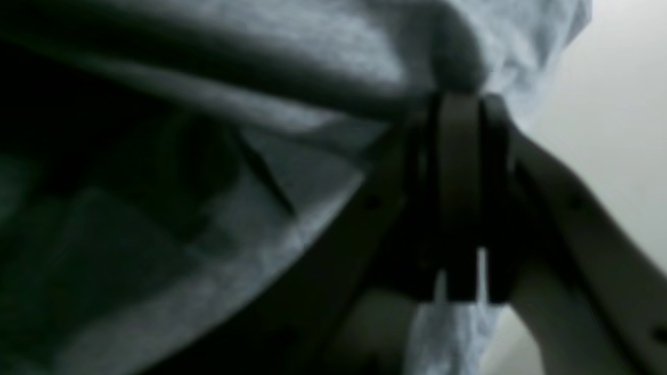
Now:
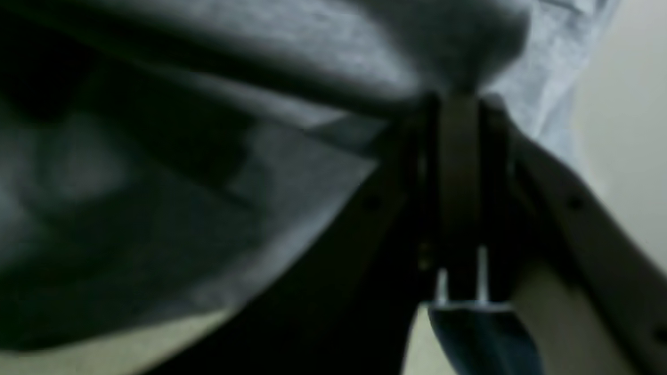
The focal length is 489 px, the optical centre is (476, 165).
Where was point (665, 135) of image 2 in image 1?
hidden
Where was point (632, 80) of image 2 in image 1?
hidden
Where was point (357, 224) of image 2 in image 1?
on the gripper
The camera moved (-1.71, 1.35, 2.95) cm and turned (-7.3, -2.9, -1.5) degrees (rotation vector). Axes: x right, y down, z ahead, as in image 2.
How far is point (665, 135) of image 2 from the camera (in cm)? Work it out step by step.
Match in image 1: hidden, so can't triangulate
Estimated depth ≈ 22.8 cm
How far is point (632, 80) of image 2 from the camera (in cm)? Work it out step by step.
Match in image 1: hidden, so can't triangulate
Estimated depth ≈ 20.9 cm
